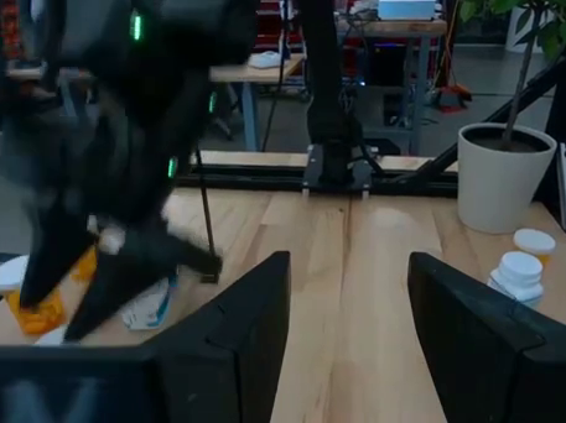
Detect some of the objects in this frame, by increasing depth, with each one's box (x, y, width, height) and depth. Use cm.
- white pill bottle: [488, 251, 56, 57], 40.4 cm
- orange pill bottle: [513, 229, 43, 39], 47.3 cm
- white plant pot: [458, 124, 99, 110], 57.1 cm
- wooden workbench: [337, 19, 110, 18], 224.2 cm

